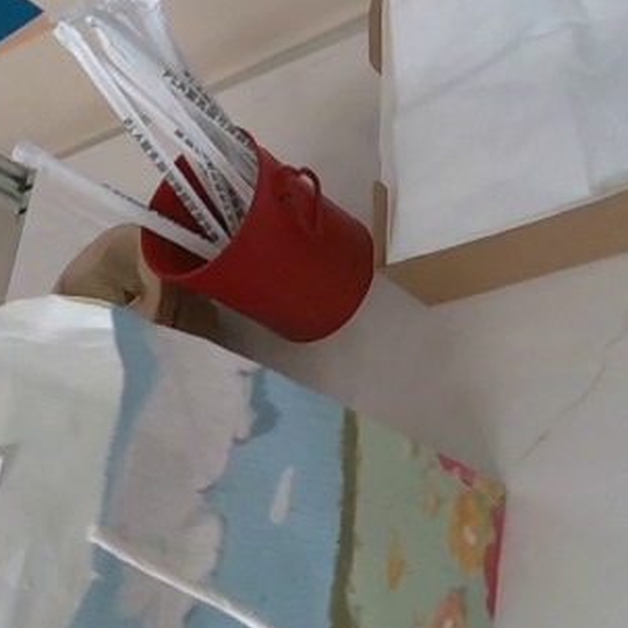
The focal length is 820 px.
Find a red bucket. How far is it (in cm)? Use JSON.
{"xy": [293, 270], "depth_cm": 48.4}
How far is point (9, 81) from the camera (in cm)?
77.6
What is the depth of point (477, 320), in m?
0.458
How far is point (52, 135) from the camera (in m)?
0.859
